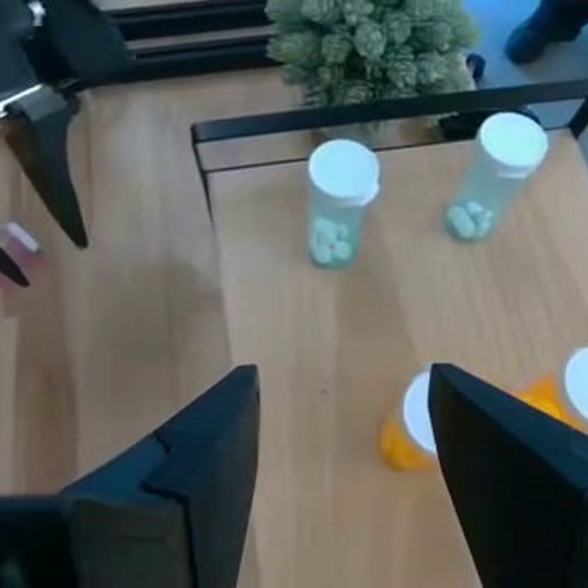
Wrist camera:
To bring the jaws onto the white bottle cap seen at x=345, y=162 vertically in the wrist view, the gripper should travel 3.2 cm up.
The forward distance from the fingertips along the approach axis to the white bottle cap seen at x=345, y=162 is 10.5 cm.
